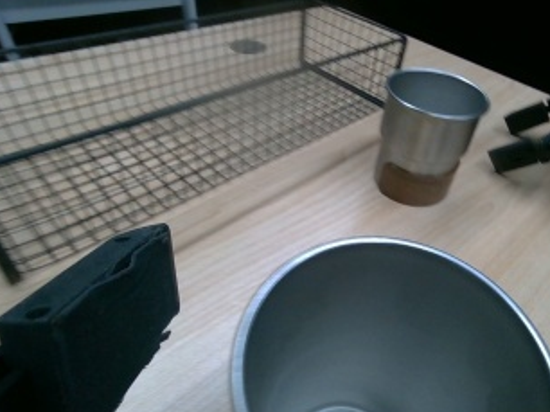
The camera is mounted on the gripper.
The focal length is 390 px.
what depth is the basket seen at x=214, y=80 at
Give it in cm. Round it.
I'd say 44 centimeters.
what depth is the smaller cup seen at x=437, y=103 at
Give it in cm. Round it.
I'd say 33 centimeters.
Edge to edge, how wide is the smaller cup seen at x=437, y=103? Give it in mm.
Best guess: 66 millimeters.
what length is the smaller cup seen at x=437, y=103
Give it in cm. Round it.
Looks like 11 centimeters.
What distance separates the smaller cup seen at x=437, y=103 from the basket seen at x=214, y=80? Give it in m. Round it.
Roughly 0.25 meters in a straight line.
